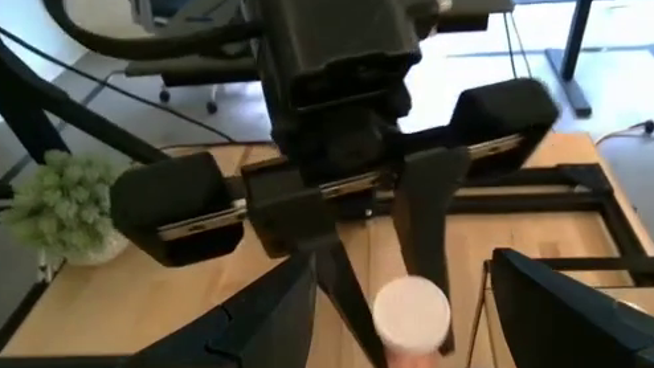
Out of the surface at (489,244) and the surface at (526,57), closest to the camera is the surface at (489,244).
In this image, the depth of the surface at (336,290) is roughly 18.4 centimetres.
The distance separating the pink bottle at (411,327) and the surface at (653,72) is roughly 293.8 centimetres.
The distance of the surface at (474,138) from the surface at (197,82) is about 83.1 centimetres.
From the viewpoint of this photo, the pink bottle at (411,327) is 15.7 centimetres away.
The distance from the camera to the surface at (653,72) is 231.3 centimetres.
